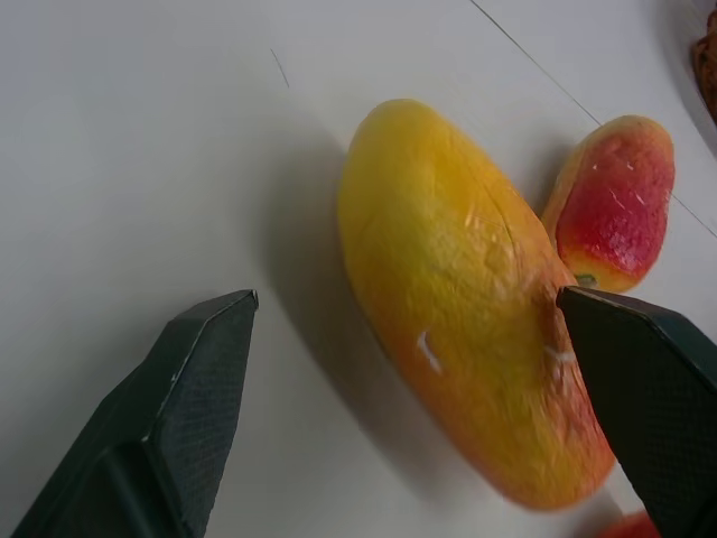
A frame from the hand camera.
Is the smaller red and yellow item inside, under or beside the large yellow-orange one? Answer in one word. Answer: Beside
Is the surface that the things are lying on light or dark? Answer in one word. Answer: Light
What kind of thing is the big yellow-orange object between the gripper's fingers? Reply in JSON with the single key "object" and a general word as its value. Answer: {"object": "fruit"}
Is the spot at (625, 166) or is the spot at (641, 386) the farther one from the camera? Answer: the spot at (625, 166)
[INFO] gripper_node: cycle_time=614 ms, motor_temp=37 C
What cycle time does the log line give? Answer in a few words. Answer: 614 ms
